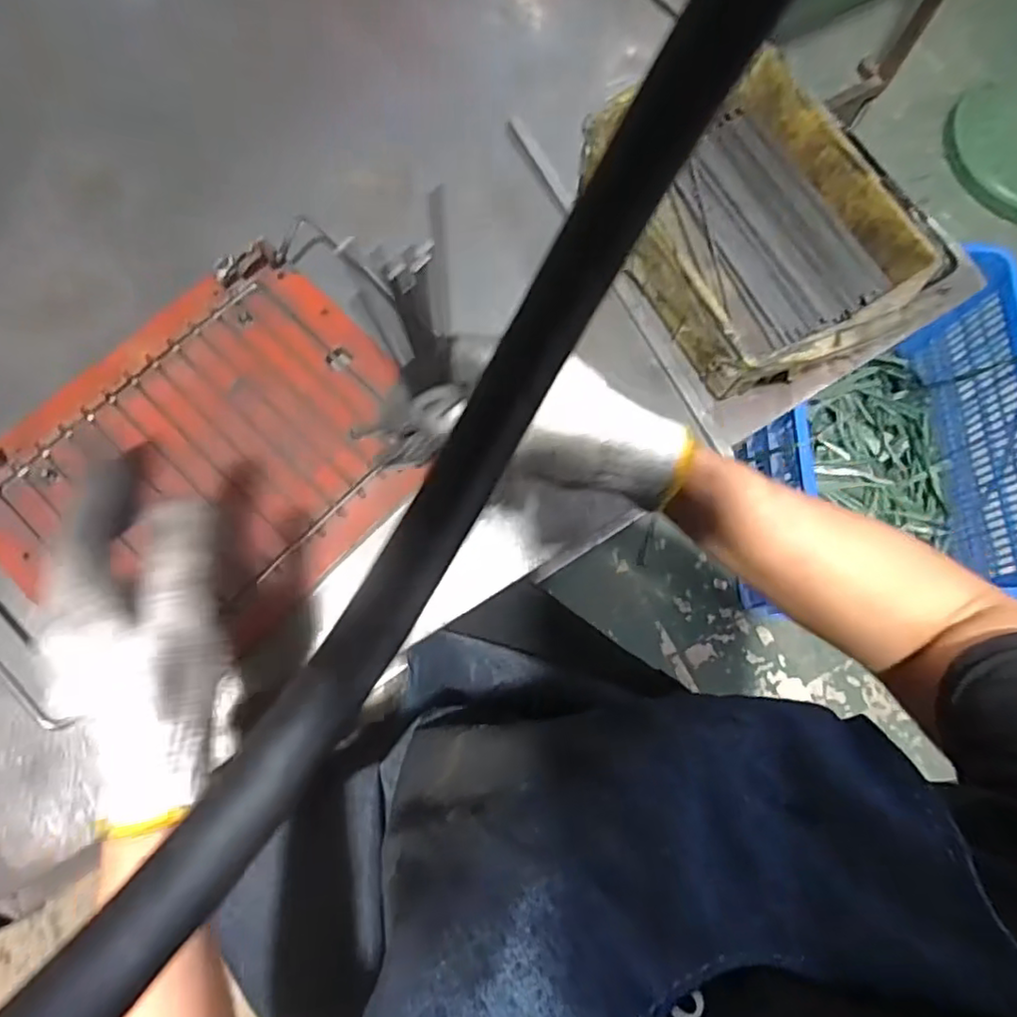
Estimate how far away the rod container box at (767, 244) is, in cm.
50.0
